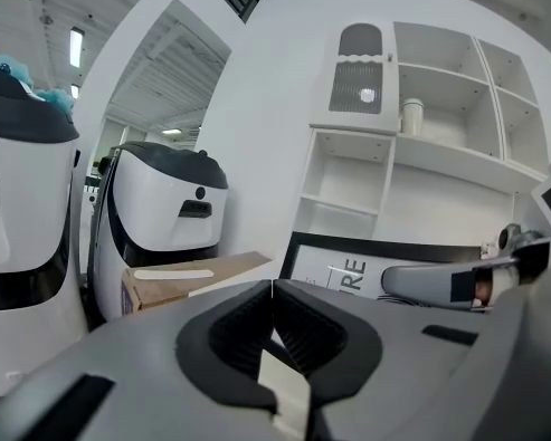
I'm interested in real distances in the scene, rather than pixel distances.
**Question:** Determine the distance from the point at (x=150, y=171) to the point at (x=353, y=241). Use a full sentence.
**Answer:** The real-world distance between the point at (x=150, y=171) and the point at (x=353, y=241) is approximately 64.9 cm.

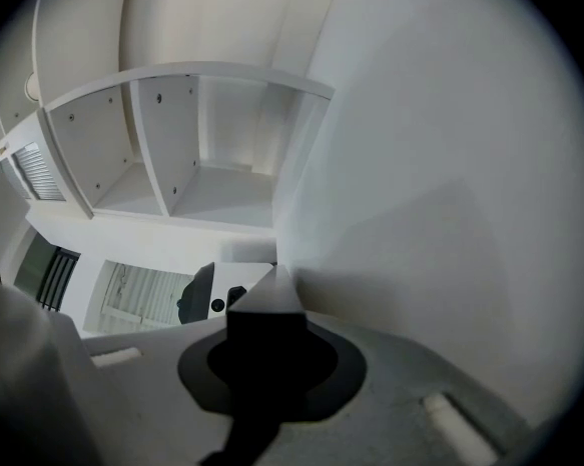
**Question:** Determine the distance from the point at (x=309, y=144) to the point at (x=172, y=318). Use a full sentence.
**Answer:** The real-world distance between the point at (x=309, y=144) and the point at (x=172, y=318) is approximately 455.0 cm.

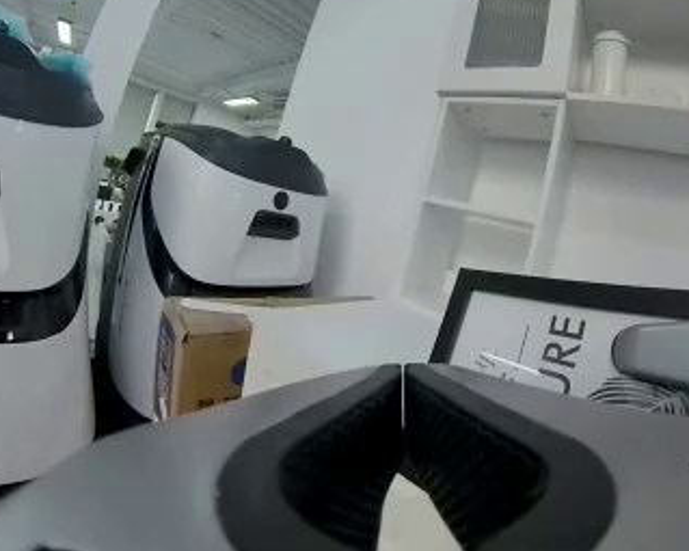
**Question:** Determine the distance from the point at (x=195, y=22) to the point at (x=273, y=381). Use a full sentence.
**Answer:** The real-world distance between the point at (x=195, y=22) and the point at (x=273, y=381) is approximately 416.8 cm.

